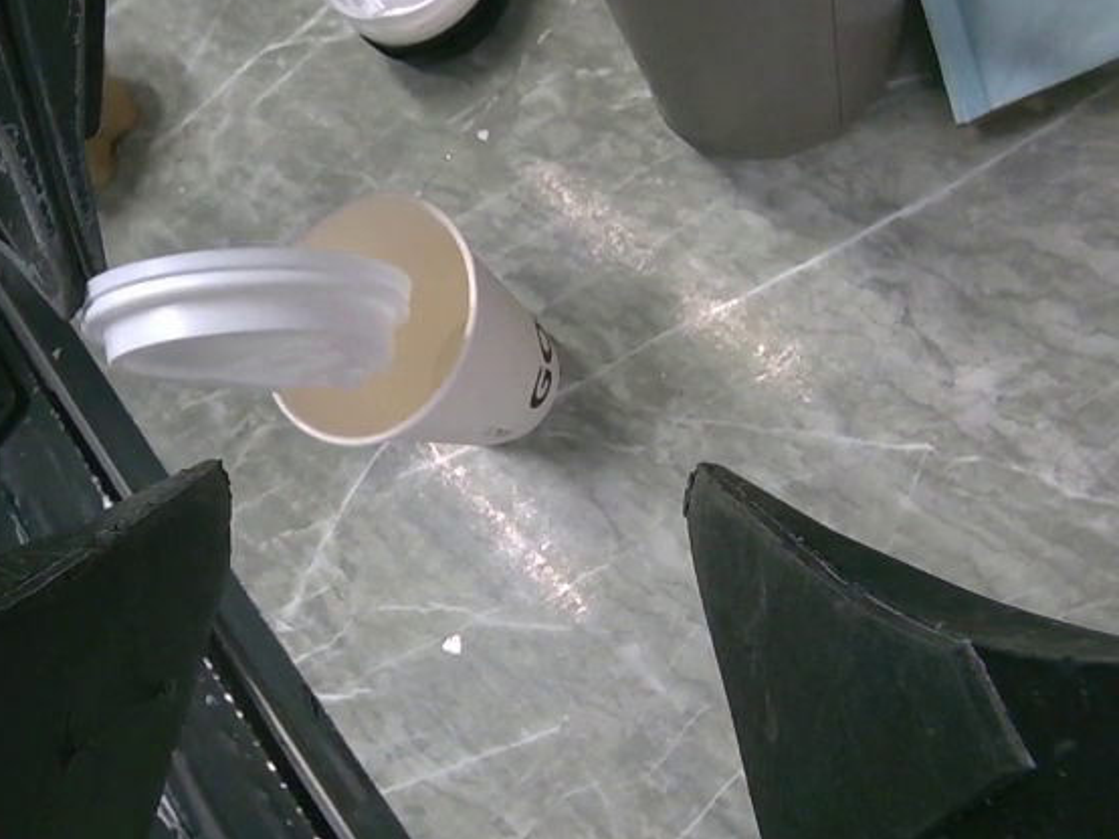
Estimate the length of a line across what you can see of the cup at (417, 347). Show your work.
Physical size: about 8.2 cm
Endpoints: (417, 199), (417, 441)
Apparent size = 441 - 199 = 242 px
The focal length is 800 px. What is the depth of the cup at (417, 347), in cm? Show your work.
Distance = focal length * physical size / apparent size = 800 * 8.2 / 242 = 27.1 cm
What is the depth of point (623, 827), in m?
0.305
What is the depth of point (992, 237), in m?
0.287
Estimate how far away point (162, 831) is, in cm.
39.3
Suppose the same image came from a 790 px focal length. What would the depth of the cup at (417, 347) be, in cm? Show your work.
Distance = focal length * physical size / apparent size = 790 * 8.2 / 242 = 26.8 cm
